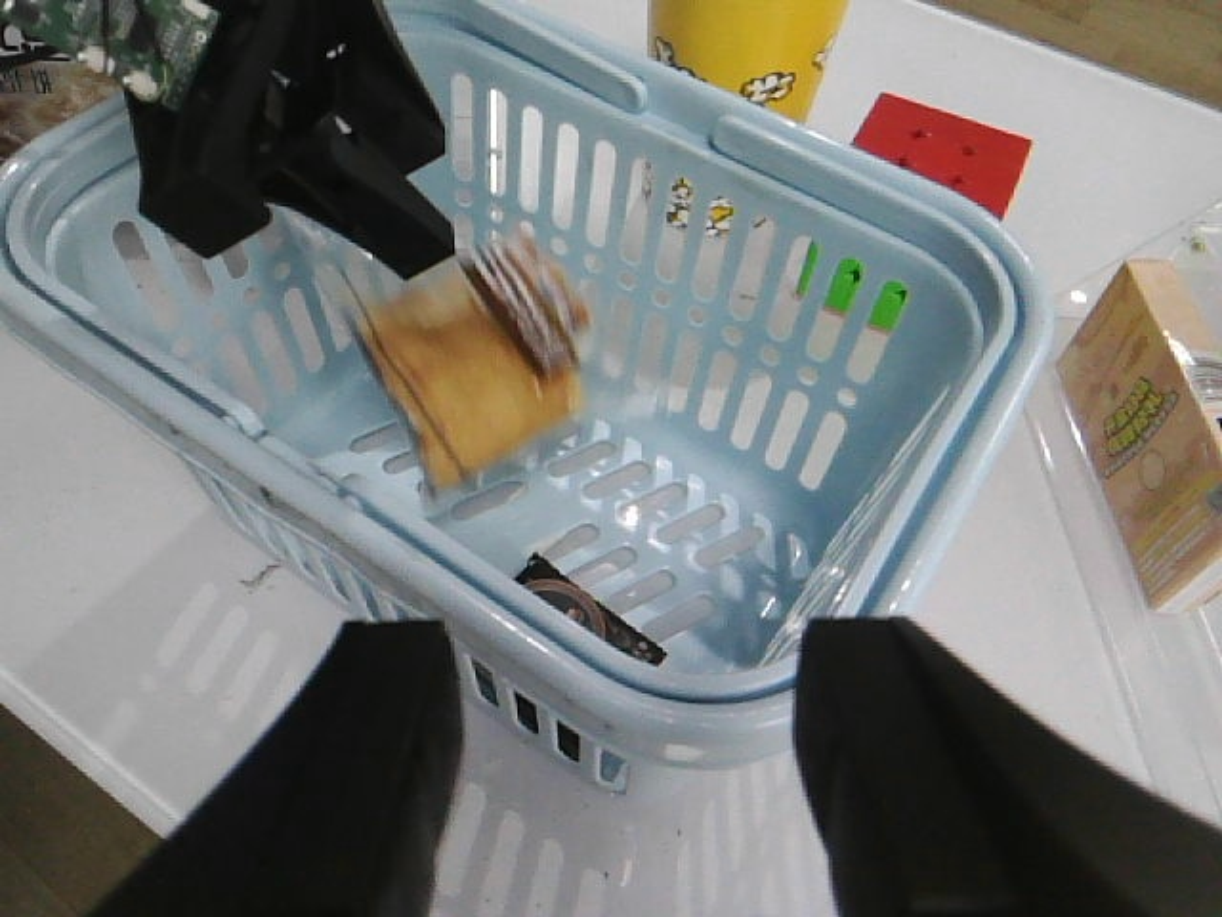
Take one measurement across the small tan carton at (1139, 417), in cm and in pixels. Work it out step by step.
Actual span ≈ 15.8 cm
Edge pixels: (1139, 260), (1139, 579)
Apparent span = 579 − 260 = 319 px
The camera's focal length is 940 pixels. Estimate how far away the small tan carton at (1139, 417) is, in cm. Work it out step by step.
Depth = focal length × actual span / apparent span = 940 × 15.8 / 319 = 46.6 cm
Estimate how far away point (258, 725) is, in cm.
39.7
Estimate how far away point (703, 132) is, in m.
0.37
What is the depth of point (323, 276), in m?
0.45
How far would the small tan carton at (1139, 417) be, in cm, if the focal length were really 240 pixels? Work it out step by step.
Depth = focal length × actual span / apparent span = 240 × 15.8 / 319 = 11.9 cm
